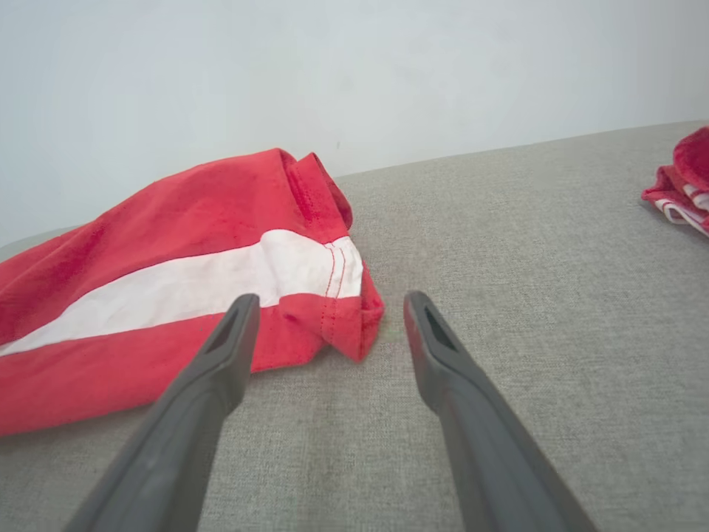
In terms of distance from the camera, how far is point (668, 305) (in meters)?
0.175

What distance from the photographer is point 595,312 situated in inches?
7.08

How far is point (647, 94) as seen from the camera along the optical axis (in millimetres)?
511

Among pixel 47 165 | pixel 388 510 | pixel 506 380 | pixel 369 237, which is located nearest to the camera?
pixel 388 510

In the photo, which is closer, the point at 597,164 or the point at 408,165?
the point at 597,164

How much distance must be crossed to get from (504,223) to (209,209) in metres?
0.195

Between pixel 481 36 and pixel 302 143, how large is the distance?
0.290 m

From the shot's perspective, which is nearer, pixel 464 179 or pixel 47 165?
pixel 464 179

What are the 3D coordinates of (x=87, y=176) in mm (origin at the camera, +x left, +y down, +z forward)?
(492, -166, 663)

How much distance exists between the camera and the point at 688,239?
0.210 meters

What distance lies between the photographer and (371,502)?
0.134 metres

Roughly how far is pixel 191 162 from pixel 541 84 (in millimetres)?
554

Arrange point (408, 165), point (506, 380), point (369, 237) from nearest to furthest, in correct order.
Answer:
point (506, 380), point (369, 237), point (408, 165)

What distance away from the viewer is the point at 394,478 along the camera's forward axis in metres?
0.139

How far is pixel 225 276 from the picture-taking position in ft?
0.668

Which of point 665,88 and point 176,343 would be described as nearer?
point 176,343

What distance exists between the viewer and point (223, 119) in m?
0.588

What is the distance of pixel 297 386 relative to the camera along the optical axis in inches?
7.08

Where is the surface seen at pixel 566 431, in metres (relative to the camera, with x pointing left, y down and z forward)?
(-0.084, 0.065, 0.140)

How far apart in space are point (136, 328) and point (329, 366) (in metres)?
0.109

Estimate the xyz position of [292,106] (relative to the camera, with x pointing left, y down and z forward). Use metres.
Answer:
(0.093, -0.242, 0.569)

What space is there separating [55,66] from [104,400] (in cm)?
65.6
